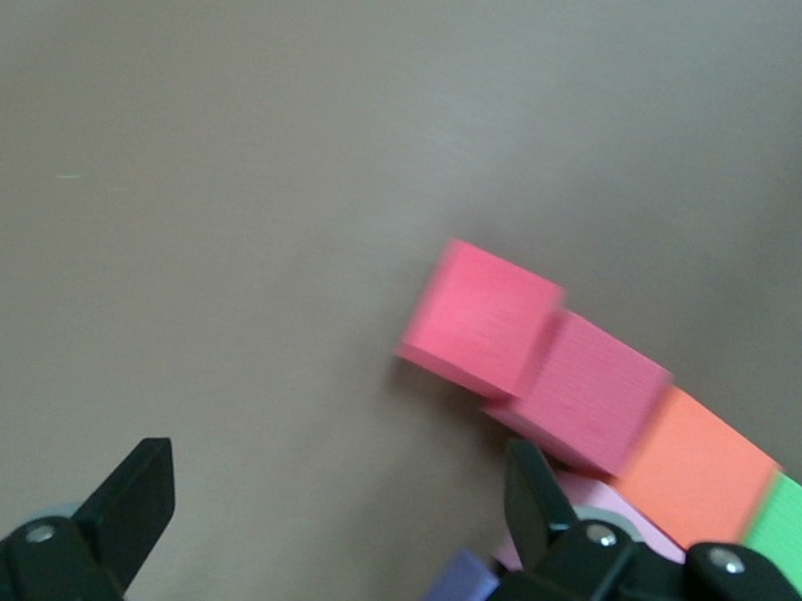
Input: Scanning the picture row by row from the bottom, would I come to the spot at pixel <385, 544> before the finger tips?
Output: yes
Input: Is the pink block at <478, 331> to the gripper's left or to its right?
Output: right
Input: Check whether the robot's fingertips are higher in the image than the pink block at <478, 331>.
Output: no
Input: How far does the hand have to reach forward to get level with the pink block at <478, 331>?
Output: ~11.9 cm
